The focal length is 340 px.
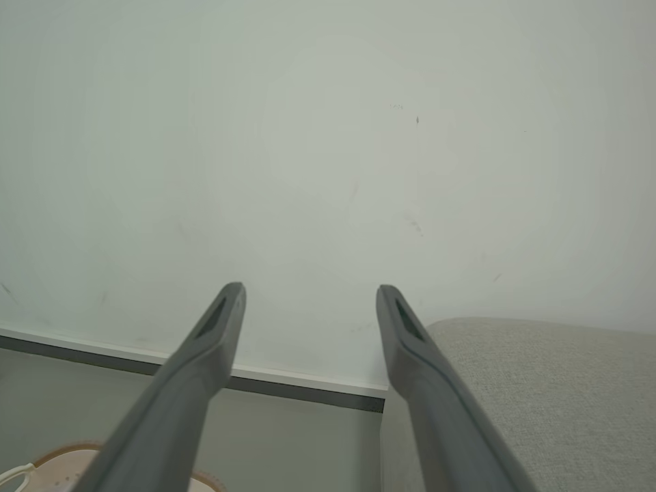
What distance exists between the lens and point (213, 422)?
2.153 ft

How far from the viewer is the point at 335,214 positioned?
0.592 meters

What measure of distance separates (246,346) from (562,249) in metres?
0.628

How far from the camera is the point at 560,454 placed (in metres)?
0.256

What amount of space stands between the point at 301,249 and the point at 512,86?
0.414 metres

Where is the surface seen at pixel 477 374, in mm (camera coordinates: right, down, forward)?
(164, 141, 359)

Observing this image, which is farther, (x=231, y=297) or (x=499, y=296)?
(x=499, y=296)

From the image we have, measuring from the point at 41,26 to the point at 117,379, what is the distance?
71.8 cm

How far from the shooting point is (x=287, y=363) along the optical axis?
71.2cm

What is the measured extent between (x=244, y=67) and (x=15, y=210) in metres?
0.583

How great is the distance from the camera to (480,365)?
1.221 ft

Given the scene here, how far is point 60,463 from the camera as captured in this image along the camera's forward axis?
0.412 meters

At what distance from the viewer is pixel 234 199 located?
604mm

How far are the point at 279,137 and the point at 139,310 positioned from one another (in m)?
0.489

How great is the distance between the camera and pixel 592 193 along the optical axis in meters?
0.532

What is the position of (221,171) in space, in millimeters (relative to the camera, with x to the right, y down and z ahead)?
(-191, -132, 590)

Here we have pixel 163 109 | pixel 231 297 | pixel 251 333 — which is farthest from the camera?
pixel 251 333

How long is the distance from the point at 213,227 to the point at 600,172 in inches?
25.61

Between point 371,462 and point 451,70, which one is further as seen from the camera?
point 371,462

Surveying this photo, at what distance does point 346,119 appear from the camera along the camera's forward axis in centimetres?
54.2

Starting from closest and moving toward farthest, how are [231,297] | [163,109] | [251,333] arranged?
[231,297] < [163,109] < [251,333]

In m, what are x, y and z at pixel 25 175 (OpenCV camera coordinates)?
(-0.609, -0.143, 0.635)

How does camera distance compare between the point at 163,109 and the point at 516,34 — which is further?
the point at 163,109
